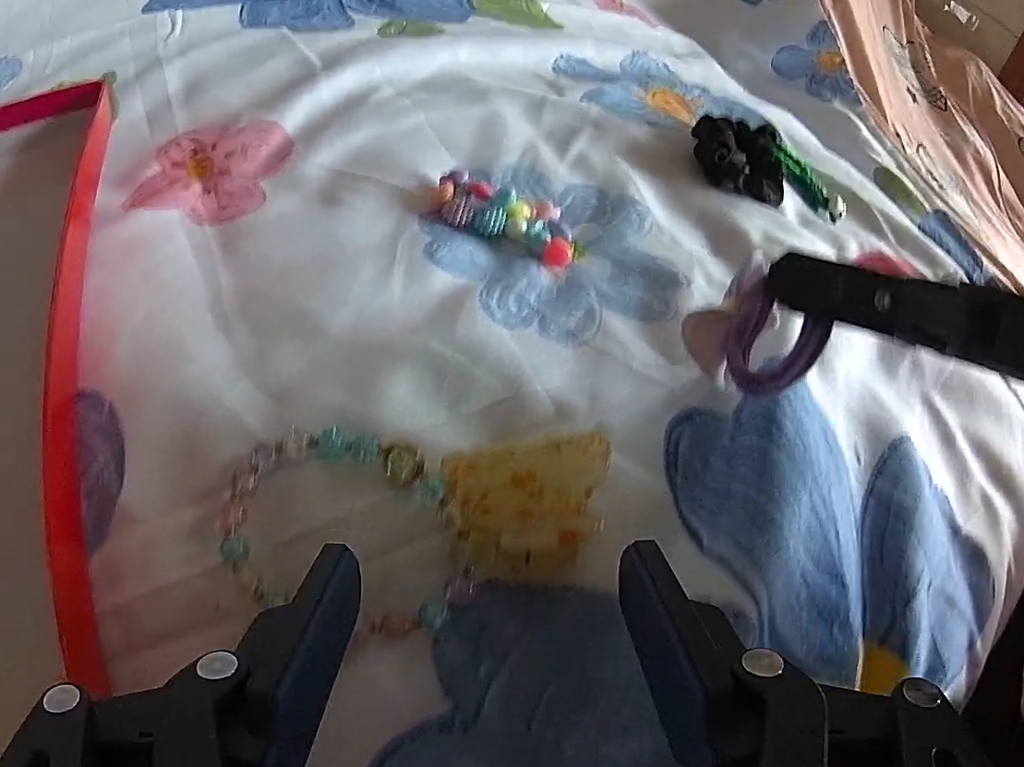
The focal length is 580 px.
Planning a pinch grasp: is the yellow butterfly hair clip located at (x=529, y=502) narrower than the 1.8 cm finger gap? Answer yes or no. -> No
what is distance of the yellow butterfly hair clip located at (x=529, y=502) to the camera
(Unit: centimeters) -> 15.5 cm
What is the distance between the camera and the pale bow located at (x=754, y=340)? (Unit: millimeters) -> 152 mm
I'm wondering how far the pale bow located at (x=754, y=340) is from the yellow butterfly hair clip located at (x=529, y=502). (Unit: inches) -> 3.1 in
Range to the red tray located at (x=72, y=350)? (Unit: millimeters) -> 140 mm
